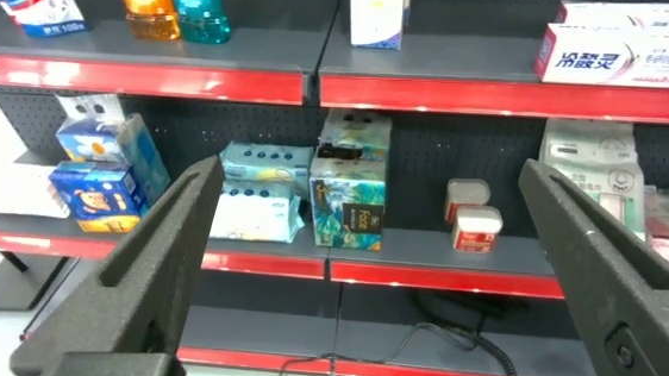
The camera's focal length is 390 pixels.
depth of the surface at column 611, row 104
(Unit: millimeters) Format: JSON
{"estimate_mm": 470}

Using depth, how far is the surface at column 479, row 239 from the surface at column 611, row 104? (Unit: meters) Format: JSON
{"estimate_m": 0.353}

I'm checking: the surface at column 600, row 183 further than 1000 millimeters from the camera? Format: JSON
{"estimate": false}

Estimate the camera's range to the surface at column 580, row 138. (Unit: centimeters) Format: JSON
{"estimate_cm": 80.6}

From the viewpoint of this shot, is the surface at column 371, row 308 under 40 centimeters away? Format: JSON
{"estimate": false}

